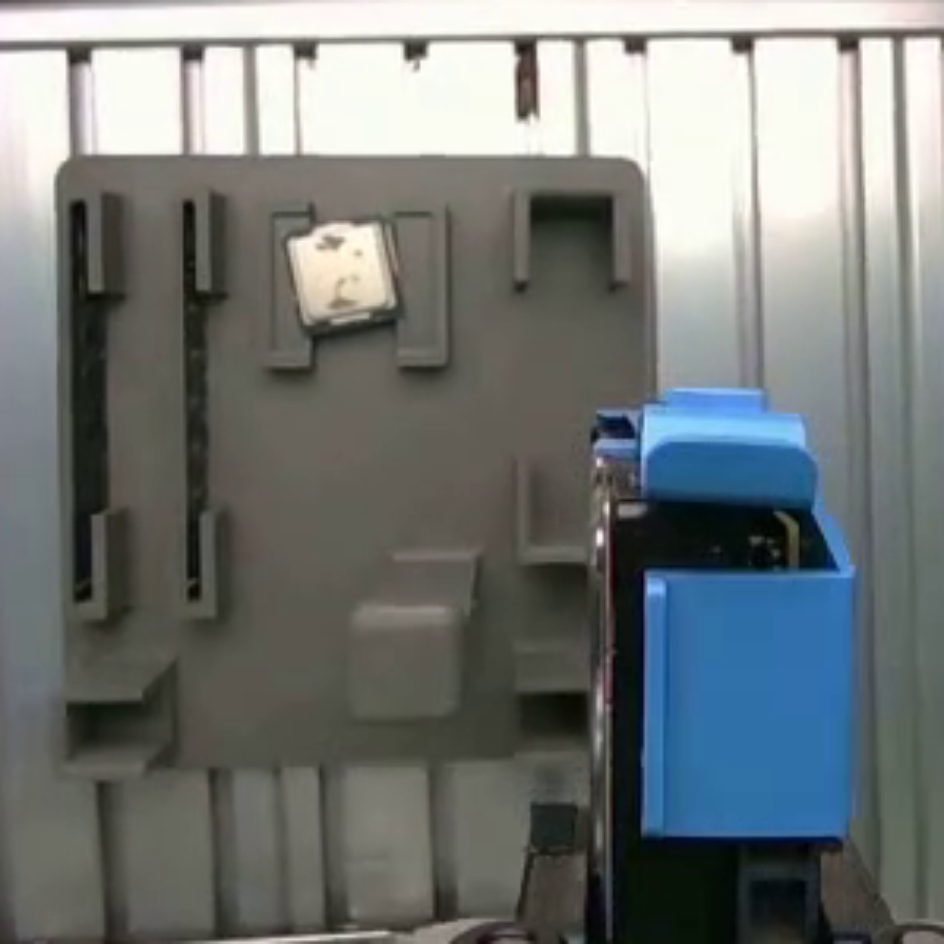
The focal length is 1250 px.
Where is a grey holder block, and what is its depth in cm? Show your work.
Location: (408, 633)
Opposite edges: (353, 629), (462, 642)
Span in the image = √((462 - 353)² + (642 - 629)²) = 110 px
True span ≈ 2.7 cm
Depth = focal length · true span / span in the image = 1250 · 2.7 / 110 = 30.7 cm
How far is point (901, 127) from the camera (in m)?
0.47
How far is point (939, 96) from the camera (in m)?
0.47
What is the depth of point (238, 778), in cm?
44.9
